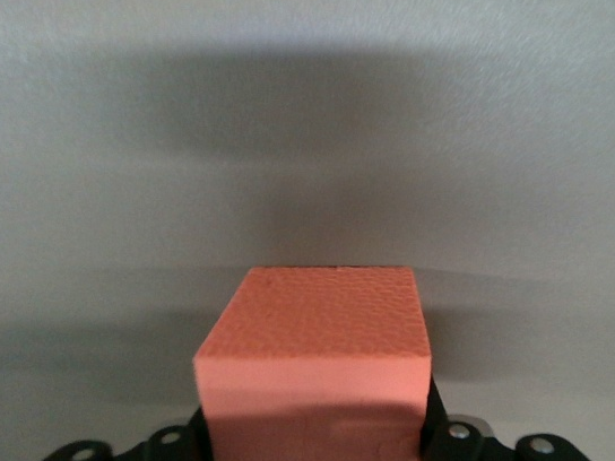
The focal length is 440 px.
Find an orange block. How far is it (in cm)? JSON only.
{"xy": [313, 362], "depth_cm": 11.1}
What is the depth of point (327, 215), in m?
0.151
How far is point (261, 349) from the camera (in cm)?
11.4
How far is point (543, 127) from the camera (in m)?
0.137
